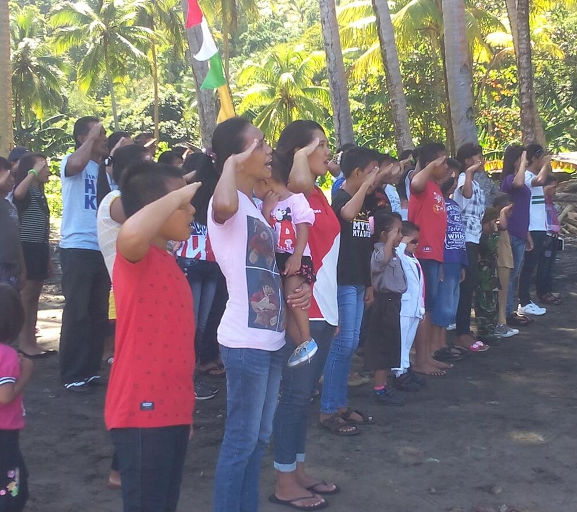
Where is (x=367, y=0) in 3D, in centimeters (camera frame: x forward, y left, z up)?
(2694, -266, 856)

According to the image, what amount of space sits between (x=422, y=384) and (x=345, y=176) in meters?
2.15

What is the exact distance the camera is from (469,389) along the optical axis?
657cm

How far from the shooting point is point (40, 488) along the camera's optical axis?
14.8ft

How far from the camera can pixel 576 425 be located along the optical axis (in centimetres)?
559

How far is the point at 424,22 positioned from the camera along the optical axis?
23156 millimetres

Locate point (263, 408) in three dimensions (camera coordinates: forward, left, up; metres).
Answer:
(3.64, 0.11, -0.69)

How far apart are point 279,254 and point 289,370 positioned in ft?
1.91

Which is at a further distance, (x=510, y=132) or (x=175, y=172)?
(x=510, y=132)

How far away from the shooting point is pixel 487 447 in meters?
5.16

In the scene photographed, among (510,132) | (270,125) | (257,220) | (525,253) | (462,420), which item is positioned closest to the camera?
(257,220)

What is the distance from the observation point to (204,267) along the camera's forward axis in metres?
6.17

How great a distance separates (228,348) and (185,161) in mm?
2843

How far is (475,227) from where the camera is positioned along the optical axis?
25.6ft

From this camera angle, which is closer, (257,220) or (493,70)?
(257,220)

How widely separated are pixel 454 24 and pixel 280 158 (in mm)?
8785

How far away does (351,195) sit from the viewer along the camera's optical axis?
5305 millimetres

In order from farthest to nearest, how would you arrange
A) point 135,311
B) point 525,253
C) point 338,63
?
point 338,63 → point 525,253 → point 135,311

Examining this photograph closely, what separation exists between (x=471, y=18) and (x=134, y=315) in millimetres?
22931

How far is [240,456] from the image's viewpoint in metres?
3.53

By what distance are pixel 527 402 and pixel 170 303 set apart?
156 inches

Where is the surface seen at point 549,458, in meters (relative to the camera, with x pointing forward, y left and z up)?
(4.95, -1.61, -1.25)

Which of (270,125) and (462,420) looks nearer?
(462,420)
